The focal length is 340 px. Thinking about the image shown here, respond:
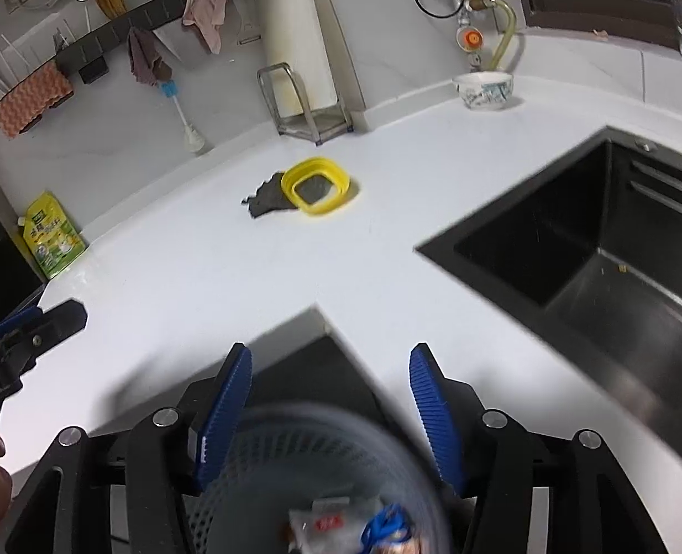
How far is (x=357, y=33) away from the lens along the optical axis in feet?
1.566

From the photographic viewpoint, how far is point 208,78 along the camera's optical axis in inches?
24.00

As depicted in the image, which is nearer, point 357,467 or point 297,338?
point 297,338

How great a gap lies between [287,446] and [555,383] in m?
0.259

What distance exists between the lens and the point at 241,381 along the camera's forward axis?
10.3 cm

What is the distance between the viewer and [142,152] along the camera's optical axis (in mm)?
624

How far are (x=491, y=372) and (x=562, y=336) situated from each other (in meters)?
0.056

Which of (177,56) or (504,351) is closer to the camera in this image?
(504,351)

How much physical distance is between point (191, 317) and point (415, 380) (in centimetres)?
25.9

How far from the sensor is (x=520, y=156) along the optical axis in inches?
14.44

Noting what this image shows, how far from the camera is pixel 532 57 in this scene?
48.2cm

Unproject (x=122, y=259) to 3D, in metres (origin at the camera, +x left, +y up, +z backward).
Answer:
(0.366, 0.028, -0.486)

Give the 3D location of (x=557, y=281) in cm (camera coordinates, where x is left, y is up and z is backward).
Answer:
(-31.0, -0.7, -41.5)

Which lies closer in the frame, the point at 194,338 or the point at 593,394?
the point at 593,394

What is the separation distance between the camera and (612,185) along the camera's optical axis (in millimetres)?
380

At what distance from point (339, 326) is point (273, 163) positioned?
43.7 centimetres

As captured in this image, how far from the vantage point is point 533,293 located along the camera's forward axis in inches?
15.26
